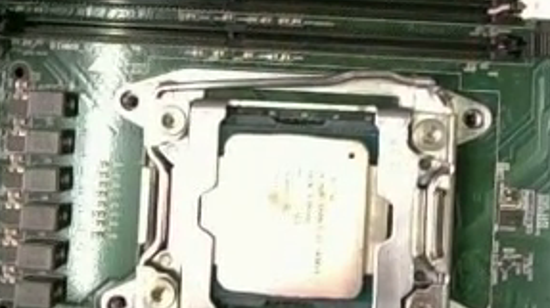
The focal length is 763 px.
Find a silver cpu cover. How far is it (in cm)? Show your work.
Position in the image: (168, 192)
Edges: (148, 202), (448, 225)
Size in pixels = √((448 − 148)² + (225 − 202)²) = 301 px
Actual size ≈ 8.0 cm
Distance from the camera = focal length × actual size ÷ size in pixels = 763 × 8.0 ÷ 301 = 20.3 cm
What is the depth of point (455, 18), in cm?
20.6
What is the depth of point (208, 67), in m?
0.210
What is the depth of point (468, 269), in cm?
20.4
